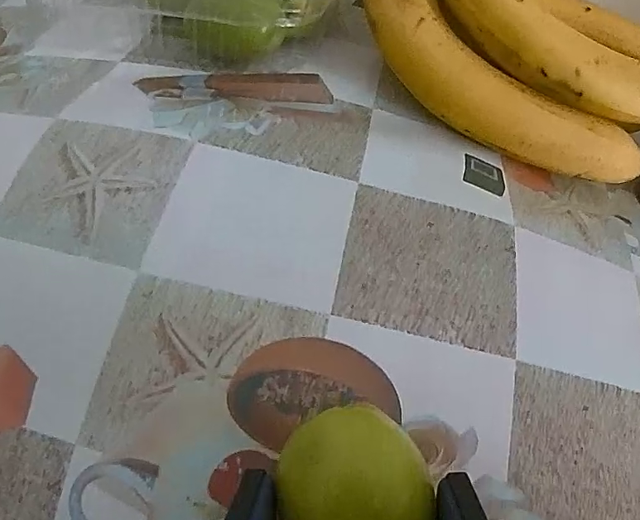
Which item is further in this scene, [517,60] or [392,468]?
[517,60]

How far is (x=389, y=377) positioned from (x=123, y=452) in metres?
0.085

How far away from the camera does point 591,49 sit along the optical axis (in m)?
0.203

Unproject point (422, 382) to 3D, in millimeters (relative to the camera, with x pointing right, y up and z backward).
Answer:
(33, -39, -157)

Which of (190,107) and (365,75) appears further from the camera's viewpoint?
(365,75)

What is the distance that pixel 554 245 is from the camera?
0.203 meters

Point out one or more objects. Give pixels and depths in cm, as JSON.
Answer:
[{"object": "green pear", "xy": [354, 508], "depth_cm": 9.9}]

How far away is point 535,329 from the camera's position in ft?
0.577

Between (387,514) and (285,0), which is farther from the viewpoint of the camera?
(285,0)

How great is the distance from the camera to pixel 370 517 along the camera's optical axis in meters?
0.099

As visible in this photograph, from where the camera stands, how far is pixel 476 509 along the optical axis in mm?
93

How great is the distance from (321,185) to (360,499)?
0.415 feet

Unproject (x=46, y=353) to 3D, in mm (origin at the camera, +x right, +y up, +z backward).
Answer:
(-87, -26, -143)

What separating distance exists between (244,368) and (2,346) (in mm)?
82

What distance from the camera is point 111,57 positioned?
23.8 centimetres

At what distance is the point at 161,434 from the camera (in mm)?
136

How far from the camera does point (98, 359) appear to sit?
14.5 centimetres

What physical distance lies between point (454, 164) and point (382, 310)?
3.47 inches
